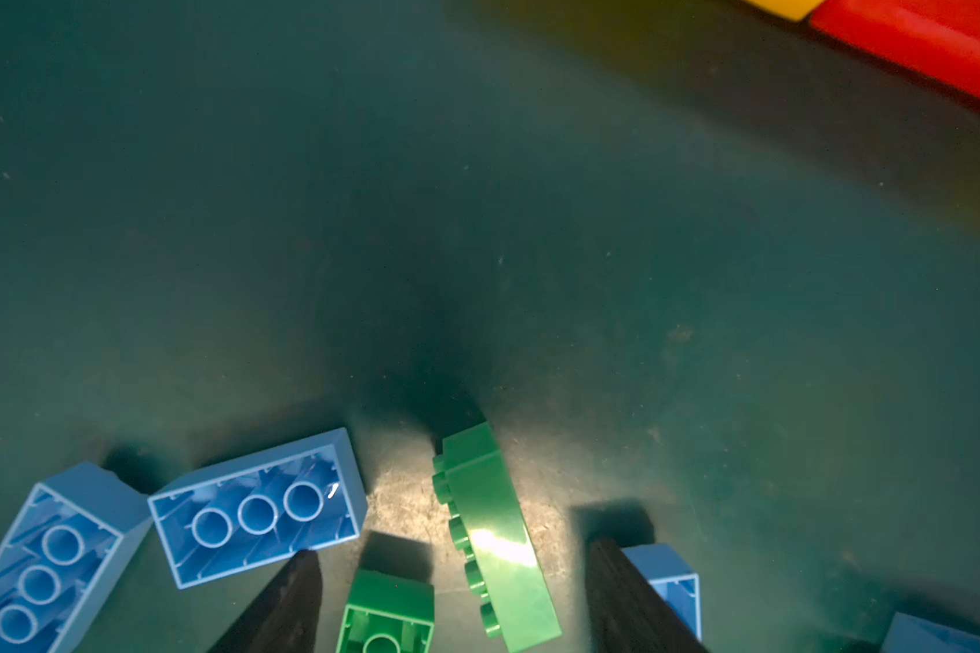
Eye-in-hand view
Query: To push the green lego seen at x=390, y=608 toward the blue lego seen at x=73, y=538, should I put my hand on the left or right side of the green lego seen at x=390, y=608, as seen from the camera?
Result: Right
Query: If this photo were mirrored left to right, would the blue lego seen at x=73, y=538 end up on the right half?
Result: Yes
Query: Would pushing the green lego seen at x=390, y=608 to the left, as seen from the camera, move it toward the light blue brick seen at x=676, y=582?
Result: No
